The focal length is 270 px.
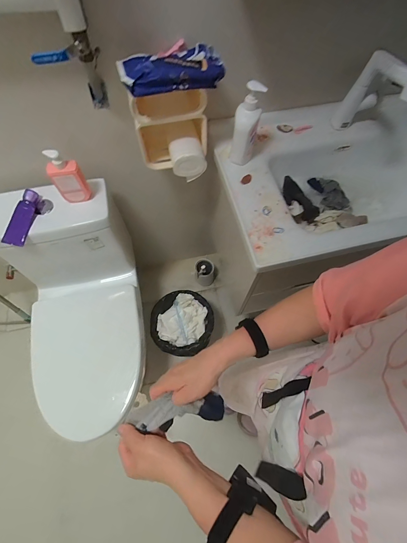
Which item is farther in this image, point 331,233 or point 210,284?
point 210,284

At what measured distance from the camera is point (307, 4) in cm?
62.9

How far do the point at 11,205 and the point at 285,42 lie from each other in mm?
968

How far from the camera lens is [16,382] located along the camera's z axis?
4.440 feet

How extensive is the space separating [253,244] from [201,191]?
0.570 m

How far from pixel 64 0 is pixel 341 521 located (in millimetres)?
799

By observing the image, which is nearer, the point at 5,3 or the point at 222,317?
the point at 5,3

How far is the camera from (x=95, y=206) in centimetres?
80.9

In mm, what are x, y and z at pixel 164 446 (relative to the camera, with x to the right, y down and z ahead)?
(-55, 247, 377)

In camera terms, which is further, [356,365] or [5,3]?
[5,3]

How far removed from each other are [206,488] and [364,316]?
296 millimetres

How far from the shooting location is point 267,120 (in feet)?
2.874

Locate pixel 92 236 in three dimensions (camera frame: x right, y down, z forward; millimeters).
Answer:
(-349, -111, 839)

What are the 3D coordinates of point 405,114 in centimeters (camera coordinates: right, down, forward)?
(72.6, -56.4, 95.9)

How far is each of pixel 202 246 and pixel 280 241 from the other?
0.822m

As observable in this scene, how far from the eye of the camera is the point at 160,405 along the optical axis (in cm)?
43.7

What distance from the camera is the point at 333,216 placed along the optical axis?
2.637 feet

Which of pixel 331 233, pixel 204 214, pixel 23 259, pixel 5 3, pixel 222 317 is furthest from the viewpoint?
pixel 222 317

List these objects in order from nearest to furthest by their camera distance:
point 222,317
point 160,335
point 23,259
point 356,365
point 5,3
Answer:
1. point 356,365
2. point 5,3
3. point 23,259
4. point 160,335
5. point 222,317

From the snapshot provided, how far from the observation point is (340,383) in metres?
0.291

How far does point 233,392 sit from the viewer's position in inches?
30.57

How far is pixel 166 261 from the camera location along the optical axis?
144.6 centimetres

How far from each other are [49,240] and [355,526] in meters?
0.865
